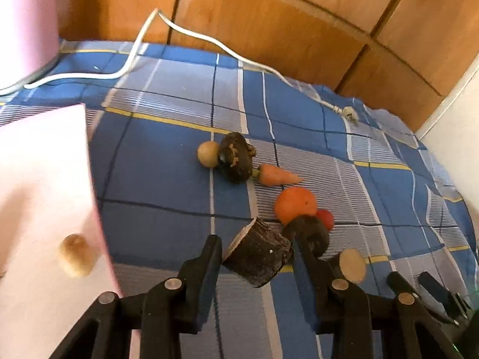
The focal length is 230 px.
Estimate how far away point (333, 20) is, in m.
0.347
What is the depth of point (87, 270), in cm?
10.6
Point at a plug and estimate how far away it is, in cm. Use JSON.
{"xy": [350, 111], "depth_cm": 38.3}
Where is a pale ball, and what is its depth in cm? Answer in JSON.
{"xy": [208, 153], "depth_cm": 20.7}
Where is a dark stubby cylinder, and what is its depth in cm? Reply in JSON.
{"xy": [259, 256], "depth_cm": 10.5}
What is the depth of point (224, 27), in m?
0.348
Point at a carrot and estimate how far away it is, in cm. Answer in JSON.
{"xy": [279, 175], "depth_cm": 22.9}
